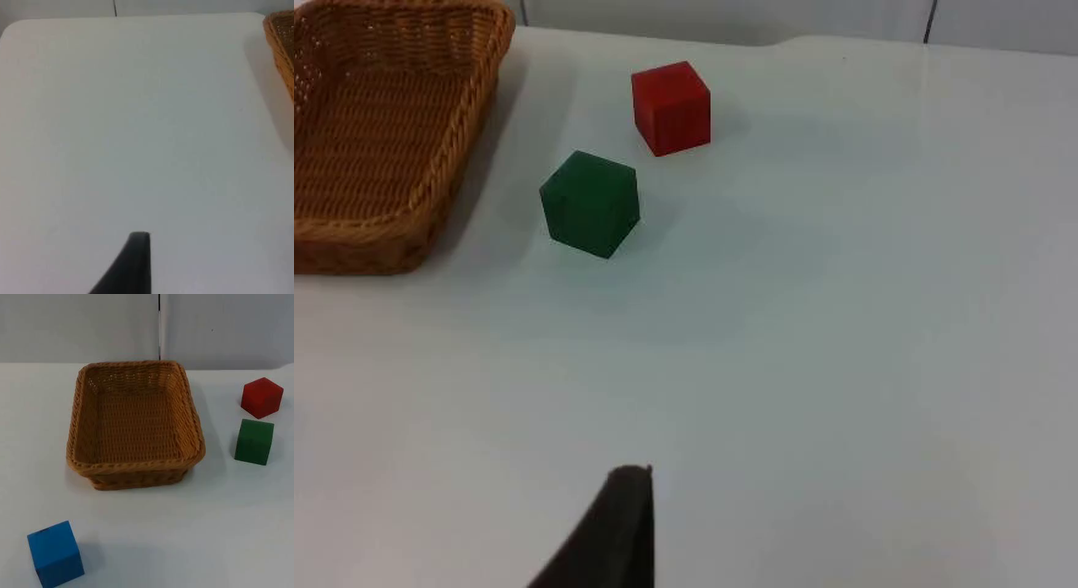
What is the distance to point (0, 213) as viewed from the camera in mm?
463

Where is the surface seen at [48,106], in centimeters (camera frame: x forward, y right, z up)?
(58.7, -15.1, 6.3)

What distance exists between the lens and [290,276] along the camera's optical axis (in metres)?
0.391

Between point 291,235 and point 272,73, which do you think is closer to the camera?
point 291,235

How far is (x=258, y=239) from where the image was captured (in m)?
0.421

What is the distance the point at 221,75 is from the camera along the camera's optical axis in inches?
24.18

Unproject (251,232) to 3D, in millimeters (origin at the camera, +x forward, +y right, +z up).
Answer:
(427, 120, -98)

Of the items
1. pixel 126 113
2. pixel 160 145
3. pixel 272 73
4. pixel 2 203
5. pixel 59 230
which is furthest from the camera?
pixel 272 73

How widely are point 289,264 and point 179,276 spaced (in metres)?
0.119

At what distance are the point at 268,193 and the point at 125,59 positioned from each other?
1.130 feet

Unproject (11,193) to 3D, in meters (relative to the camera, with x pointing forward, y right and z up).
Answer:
(0.482, -0.170, -0.059)

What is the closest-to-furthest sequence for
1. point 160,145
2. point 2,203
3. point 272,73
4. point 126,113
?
point 2,203 < point 160,145 < point 126,113 < point 272,73

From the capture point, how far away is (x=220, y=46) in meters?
0.667

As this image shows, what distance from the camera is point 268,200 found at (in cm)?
45.3

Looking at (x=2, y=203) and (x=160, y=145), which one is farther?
(x=160, y=145)

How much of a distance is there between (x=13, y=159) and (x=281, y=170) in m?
0.358

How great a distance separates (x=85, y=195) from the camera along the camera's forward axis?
0.474 meters

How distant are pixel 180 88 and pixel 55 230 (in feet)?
0.968

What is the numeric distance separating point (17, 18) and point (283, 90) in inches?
20.59

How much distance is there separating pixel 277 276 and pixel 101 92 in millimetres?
373

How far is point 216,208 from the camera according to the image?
45.1cm

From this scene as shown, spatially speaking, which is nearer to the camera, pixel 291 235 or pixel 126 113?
pixel 291 235

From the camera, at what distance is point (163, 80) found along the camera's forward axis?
0.615 m
